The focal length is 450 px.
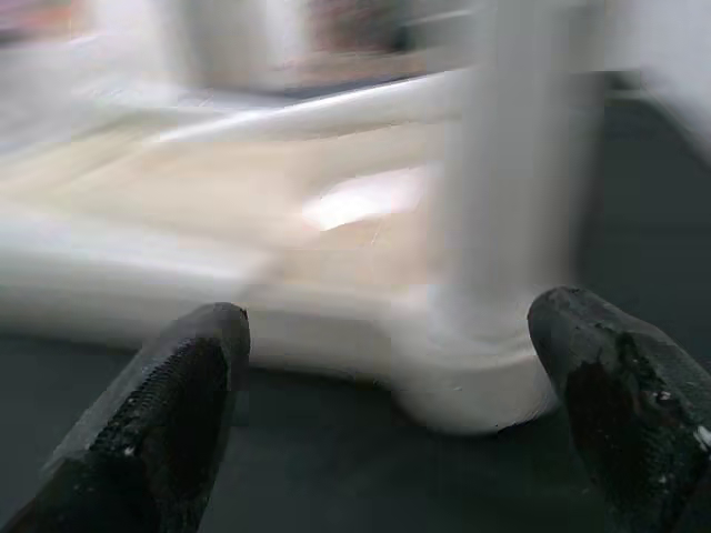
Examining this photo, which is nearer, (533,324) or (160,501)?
(160,501)

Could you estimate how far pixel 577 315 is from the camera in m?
0.082

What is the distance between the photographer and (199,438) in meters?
0.073

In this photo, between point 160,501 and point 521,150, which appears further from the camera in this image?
point 521,150

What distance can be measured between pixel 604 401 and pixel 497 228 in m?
0.067

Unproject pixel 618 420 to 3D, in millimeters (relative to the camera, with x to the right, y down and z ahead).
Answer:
(40, 24, 69)

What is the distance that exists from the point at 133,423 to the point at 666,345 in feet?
0.253

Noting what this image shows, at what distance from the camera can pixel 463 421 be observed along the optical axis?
0.495 feet

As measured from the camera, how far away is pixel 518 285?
0.139 m

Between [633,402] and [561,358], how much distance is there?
19mm

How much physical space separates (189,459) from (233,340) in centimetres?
2.4

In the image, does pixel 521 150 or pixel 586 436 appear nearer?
pixel 586 436

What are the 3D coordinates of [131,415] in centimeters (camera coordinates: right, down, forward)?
(-3.0, 2.1, 6.1)

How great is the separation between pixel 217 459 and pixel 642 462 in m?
0.067

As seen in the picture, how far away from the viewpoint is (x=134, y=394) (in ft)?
0.210

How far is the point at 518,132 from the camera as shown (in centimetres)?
11.8

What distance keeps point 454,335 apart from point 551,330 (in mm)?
58

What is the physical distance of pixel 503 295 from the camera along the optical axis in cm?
14.0

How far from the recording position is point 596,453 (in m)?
0.074

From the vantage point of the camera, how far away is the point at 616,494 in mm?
69

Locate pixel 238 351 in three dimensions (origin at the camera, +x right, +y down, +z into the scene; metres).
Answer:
(-0.024, 0.018, 0.092)
